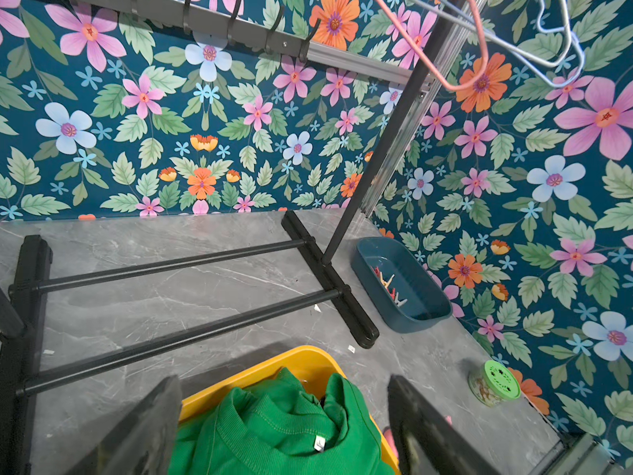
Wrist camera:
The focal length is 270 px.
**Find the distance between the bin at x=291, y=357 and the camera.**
Roughly 412 millimeters

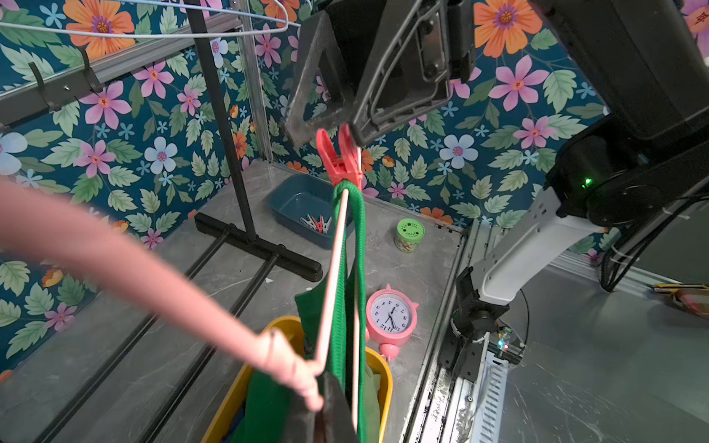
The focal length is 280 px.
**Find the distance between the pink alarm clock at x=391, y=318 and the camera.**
Roughly 606 millimeters

